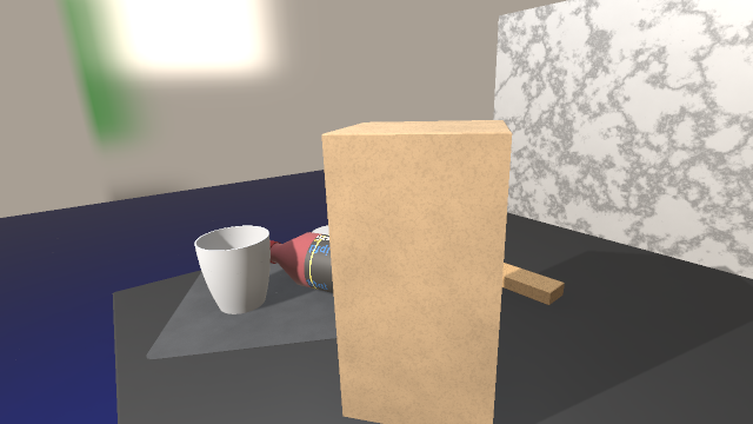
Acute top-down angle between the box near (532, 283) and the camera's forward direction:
40°
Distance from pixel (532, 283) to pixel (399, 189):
298 mm
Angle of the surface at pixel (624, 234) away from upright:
0°
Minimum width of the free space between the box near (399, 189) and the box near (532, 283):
129 mm
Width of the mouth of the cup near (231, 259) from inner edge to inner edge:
78 mm
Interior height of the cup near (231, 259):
79 mm
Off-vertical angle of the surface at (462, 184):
0°
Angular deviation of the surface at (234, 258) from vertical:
3°
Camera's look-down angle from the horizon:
17°
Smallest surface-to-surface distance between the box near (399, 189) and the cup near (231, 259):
143 mm
